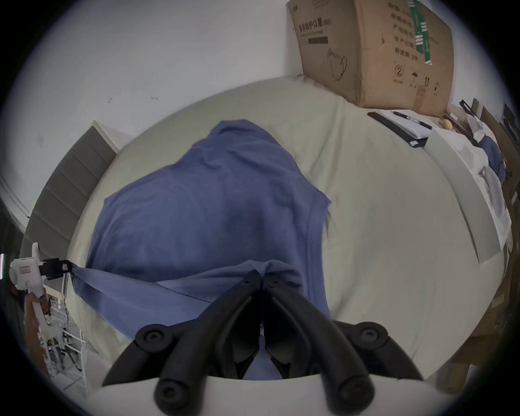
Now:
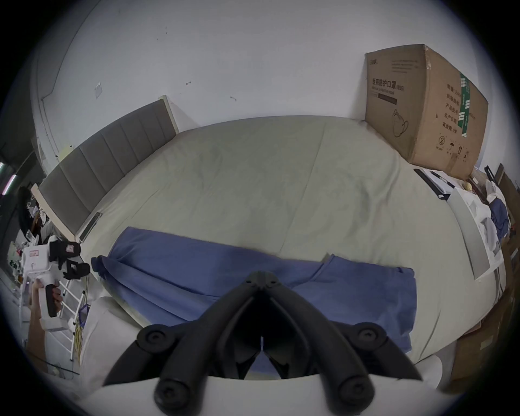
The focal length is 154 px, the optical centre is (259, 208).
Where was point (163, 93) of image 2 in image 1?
[92, 120]
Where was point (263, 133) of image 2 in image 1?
[179, 126]
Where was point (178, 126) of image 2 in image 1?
[116, 144]
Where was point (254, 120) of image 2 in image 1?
[179, 113]
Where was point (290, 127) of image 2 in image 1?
[208, 108]
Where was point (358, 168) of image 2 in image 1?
[276, 135]
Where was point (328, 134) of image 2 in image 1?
[248, 102]
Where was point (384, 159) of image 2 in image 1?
[321, 111]
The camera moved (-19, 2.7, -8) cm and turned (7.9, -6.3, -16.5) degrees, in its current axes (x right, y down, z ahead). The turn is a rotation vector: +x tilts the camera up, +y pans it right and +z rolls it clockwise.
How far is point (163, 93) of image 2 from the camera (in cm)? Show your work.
Match in image 1: (92, 120)
Lens distortion: too large to triangulate
Depth ≈ 90.1 cm
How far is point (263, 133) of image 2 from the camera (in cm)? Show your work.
Match in image 1: (179, 126)
Lens distortion: too large to triangulate
Depth ≈ 67.9 cm
